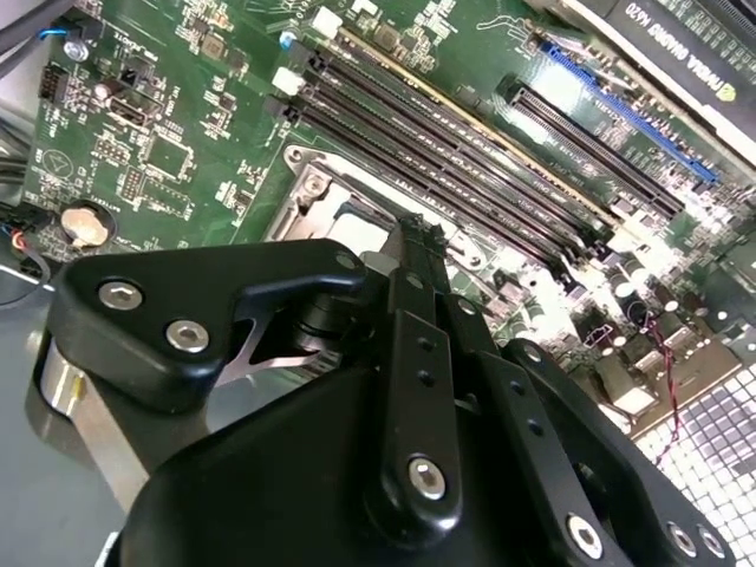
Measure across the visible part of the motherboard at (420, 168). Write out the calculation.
Physical span ≈ 30.0 cm
Edge pixels: (50, 62), (748, 263)
Span in the image = sqrt((748 - 50)^2 + (263 - 62)^2) = 726 px
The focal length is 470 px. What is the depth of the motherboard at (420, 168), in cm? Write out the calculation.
Distance = focal length * physical span / span in the image = 470 * 30.0 / 726 = 19.4 cm
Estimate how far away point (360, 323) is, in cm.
11.1
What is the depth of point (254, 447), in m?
0.064
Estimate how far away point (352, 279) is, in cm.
10.9
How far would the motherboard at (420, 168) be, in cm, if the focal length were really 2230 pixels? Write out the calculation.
Distance = focal length * physical span / span in the image = 2230 * 30.0 / 726 = 92.1 cm
